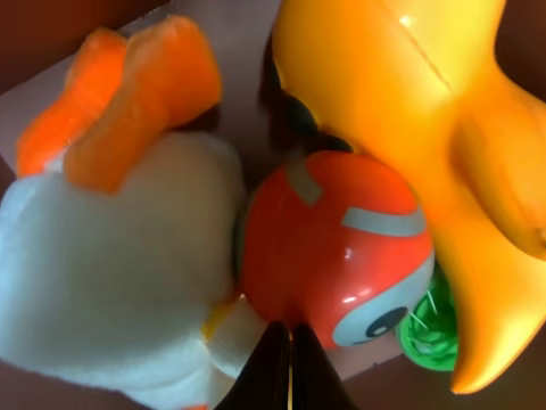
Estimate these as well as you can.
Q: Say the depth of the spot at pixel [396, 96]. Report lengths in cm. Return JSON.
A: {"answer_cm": 9.1}
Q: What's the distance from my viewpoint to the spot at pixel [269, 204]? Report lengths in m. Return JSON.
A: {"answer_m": 0.106}
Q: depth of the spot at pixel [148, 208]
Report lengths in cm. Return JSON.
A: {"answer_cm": 10.3}
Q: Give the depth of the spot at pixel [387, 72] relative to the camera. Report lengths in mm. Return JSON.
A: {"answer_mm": 88}
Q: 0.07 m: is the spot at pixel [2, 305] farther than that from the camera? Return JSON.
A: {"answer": true}
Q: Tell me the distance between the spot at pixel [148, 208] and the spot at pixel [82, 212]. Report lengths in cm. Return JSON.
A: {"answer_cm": 1.6}
